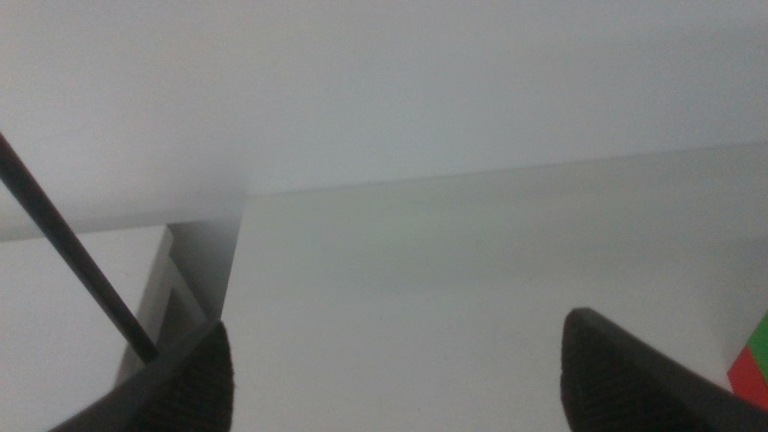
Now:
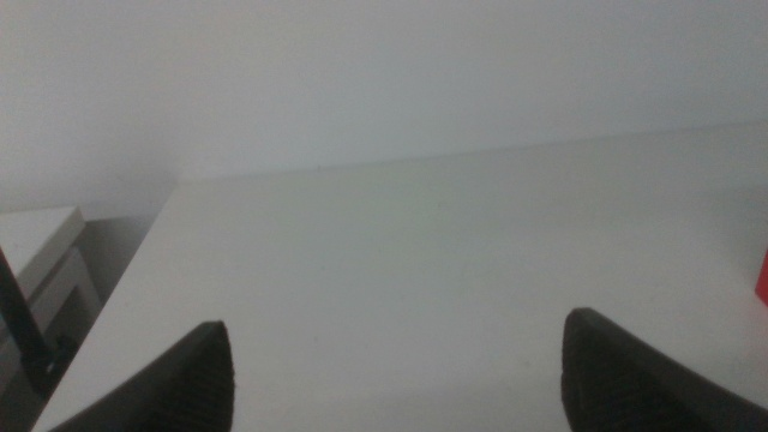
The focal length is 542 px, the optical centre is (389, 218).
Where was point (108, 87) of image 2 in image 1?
[182, 131]
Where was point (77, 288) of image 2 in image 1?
[175, 292]
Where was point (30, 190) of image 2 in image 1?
[122, 207]
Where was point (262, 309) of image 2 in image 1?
[338, 365]
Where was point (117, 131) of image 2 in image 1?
[192, 164]
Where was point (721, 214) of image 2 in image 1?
[722, 275]
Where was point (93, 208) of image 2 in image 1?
[176, 219]
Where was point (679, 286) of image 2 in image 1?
hidden
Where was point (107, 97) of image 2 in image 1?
[181, 139]
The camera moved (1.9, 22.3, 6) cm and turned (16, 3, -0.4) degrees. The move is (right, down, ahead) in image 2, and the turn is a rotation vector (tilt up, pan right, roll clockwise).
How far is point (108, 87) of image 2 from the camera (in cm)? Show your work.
Match in image 1: (182, 131)
Lens distortion: small
Corrected for the turn = (182, 131) rotated by (-16, -3, 0.4) degrees = (150, 282)
Disparity in y = 282 - 87 = 195 px
Pixels from centre = 282 - 218 = 64 px
Depth = (focal length × move down - pixels from centre × move ahead) / disparity = (542 × 22.3 - 64 × 6) / 195 = (12086.6 - 384) / 195 = 11702.6 / 195 = 60.0 cm
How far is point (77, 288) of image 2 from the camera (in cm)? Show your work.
Match in image 1: (175, 292)
Lens distortion: small
Corrected for the turn = (175, 292) rotated by (-16, -3, 0.4) degrees = (121, 459)
Disparity in y = 459 - 288 = 171 px
Pixels from centre = 459 - 218 = 241 px
Depth = (focal length × move down - pixels from centre × move ahead) / disparity = (542 × 22.3 - 241 × 6) / 171 = (12086.6 - 1446) / 171 = 10640.6 / 171 = 62.2 cm
